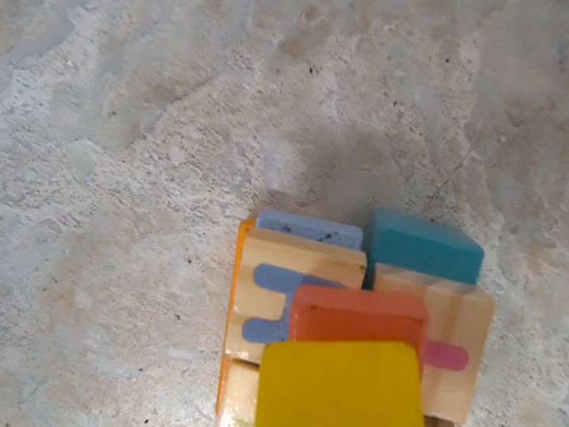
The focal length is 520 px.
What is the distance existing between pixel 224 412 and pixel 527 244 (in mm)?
103

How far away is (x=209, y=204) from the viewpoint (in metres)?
0.17

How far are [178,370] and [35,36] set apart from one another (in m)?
0.11

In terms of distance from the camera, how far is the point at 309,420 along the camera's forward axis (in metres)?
0.09

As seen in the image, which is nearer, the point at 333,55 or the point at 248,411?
the point at 248,411

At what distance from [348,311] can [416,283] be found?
2.3 cm

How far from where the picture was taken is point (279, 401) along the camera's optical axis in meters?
0.09

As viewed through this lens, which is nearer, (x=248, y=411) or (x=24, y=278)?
(x=248, y=411)

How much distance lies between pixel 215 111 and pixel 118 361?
85 millimetres

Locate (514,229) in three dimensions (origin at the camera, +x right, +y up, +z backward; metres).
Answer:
(0.074, -0.005, -0.160)

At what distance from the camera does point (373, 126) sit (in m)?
0.16

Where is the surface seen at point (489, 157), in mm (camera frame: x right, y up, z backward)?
(65, 16, -158)

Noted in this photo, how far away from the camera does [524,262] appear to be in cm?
16.1

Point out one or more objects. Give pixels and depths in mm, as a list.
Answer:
- yellow block [340, 423]: 89 mm

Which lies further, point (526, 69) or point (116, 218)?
point (116, 218)

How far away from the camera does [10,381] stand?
18.8 cm

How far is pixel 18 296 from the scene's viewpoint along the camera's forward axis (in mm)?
184

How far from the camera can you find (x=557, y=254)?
0.521ft
